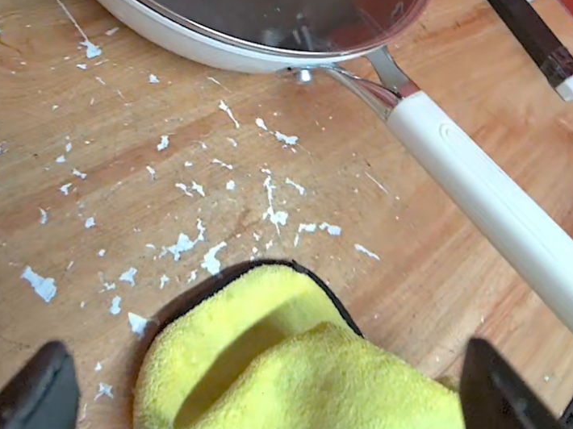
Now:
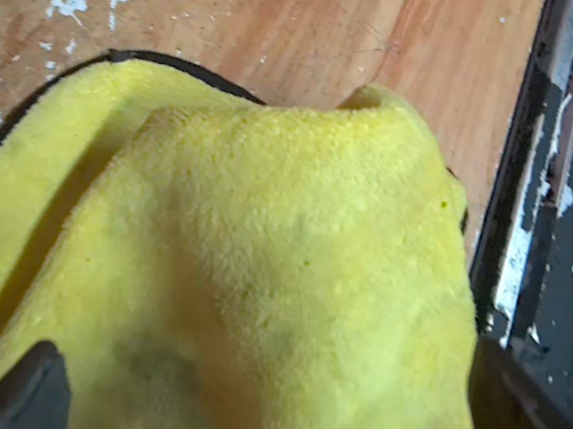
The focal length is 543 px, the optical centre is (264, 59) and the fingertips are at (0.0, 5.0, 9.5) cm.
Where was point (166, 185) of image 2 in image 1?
[324, 373]
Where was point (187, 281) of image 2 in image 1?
out of view
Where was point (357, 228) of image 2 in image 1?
out of view
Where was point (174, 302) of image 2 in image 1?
out of view
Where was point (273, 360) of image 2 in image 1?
out of view
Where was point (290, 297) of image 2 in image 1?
out of view
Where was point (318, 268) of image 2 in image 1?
out of view
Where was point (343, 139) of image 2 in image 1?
[441, 405]
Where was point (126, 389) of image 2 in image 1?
out of view
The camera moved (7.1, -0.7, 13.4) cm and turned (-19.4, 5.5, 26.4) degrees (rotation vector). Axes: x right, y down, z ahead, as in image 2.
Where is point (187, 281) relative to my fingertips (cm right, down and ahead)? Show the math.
In image 1: out of view, so can't triangulate
Estimated depth: about 15.6 cm
Right of the camera: about -2.2 cm
Down from the camera: about 6.0 cm
Offset = (right, down, depth) - fingertips = (-2.2, 6.0, 15.6) - (0.0, 5.0, 9.5) = (-2.2, 1.0, 6.1) cm
Is that point where the fingertips would close? no
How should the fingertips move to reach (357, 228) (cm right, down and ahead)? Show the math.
In image 1: out of view, so can't triangulate
Estimated depth: about 15.3 cm
Right of the camera: about 2.6 cm
Down from the camera: about 4.5 cm
Offset = (right, down, depth) - fingertips = (2.6, 4.5, 15.3) - (0.0, 5.0, 9.5) = (2.6, -0.5, 5.8) cm
Is that point where the fingertips would close? no
